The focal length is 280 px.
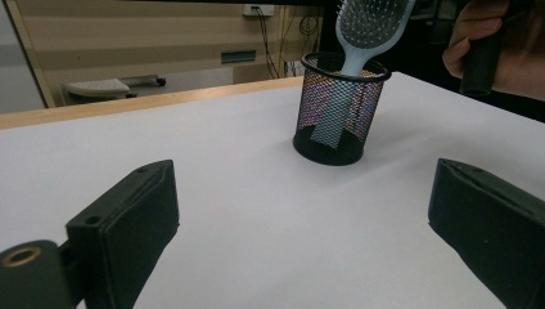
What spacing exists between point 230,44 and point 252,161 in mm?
1341

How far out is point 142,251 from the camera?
0.070m

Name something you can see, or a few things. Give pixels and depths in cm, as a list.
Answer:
- brush (373, 25): 27.9 cm
- cup (334, 110): 26.7 cm

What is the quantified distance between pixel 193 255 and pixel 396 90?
1.583ft

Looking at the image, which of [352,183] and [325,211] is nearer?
[325,211]

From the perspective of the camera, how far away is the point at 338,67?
0.318 m

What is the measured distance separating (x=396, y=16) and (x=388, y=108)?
0.658 ft

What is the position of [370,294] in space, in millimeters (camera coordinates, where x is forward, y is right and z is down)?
(178, 63, 89)

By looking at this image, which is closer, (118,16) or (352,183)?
(352,183)

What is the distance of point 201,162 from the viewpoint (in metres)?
0.283

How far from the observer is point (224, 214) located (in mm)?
227

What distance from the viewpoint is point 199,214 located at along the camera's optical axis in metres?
0.225

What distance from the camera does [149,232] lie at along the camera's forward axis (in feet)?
0.240

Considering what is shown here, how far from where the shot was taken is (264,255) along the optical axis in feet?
0.644

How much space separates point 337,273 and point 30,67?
4.514 feet

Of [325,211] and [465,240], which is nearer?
[465,240]

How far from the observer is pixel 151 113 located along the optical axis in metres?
0.364

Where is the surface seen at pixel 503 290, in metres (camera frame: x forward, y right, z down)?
(0.071, 0.059, 0.034)
